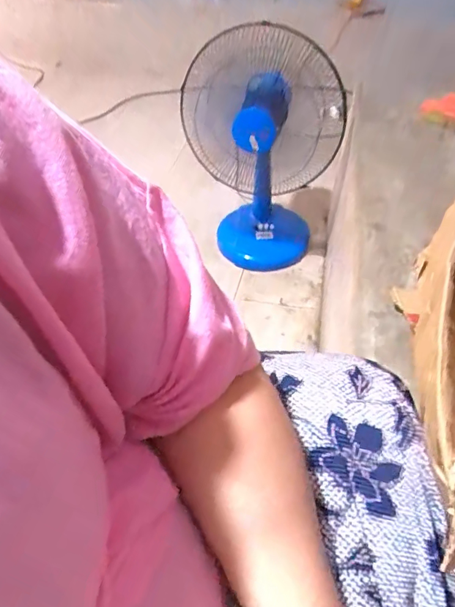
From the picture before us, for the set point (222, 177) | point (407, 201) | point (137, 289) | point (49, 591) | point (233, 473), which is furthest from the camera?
point (222, 177)

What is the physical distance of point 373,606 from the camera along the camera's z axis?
0.29 m

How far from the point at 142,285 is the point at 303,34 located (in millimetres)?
878

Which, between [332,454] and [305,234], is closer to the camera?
[332,454]

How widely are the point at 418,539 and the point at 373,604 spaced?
56mm

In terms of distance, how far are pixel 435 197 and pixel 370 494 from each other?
2.575ft

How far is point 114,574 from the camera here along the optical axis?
0.22 meters

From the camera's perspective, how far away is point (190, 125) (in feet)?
3.76

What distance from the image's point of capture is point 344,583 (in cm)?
29.4

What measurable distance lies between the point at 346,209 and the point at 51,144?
93.3cm

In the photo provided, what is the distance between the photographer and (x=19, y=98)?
181 mm

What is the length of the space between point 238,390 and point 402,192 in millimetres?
828

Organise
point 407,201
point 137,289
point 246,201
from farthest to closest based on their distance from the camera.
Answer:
point 246,201 → point 407,201 → point 137,289

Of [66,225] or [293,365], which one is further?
[293,365]

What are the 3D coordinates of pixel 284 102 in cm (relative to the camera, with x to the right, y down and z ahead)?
(13.6, -47.9, 108.0)

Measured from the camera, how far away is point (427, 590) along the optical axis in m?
0.31

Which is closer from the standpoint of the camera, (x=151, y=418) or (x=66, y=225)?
(x=66, y=225)

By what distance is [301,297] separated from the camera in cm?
123.2

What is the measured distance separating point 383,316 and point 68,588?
52.7 cm

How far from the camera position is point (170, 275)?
25.4cm

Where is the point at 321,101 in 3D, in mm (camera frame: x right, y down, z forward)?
(234, -499, 1123)

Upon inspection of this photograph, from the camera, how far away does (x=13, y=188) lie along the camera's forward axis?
17.6 centimetres

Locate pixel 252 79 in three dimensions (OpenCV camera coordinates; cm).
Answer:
(6.5, -57.3, 116.1)
